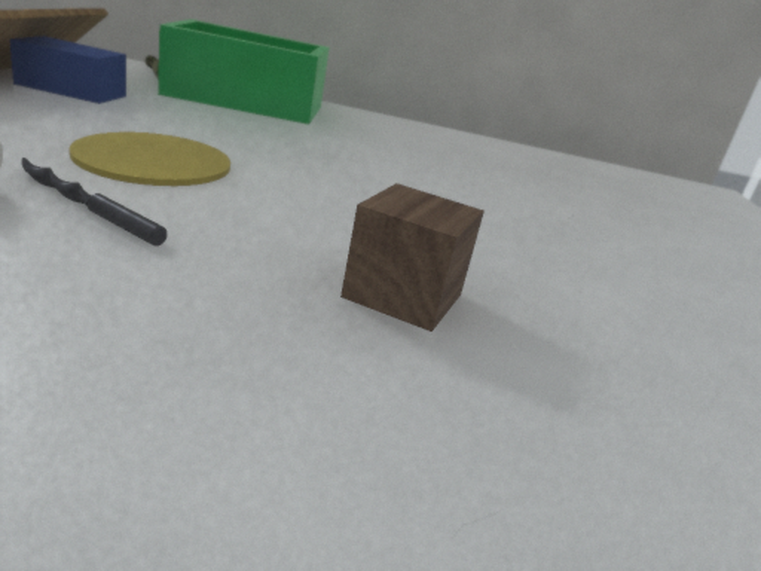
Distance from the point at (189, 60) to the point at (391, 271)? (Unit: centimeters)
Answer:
36.6
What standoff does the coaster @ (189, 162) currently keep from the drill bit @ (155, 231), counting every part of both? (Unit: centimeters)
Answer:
2.4
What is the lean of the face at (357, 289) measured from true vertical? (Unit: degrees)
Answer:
0
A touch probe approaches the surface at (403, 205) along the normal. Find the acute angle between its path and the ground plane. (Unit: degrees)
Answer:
90
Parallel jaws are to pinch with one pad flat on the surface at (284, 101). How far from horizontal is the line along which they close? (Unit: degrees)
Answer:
0
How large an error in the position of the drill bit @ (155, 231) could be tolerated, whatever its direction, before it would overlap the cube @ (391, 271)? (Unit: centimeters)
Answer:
8.5
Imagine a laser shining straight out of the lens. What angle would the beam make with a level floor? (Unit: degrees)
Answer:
26
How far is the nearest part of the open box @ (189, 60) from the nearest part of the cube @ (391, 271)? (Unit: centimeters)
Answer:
27.9
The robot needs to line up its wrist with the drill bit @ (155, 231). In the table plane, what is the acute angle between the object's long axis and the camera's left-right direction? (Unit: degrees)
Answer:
34
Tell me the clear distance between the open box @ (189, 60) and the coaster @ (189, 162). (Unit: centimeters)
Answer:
12.9
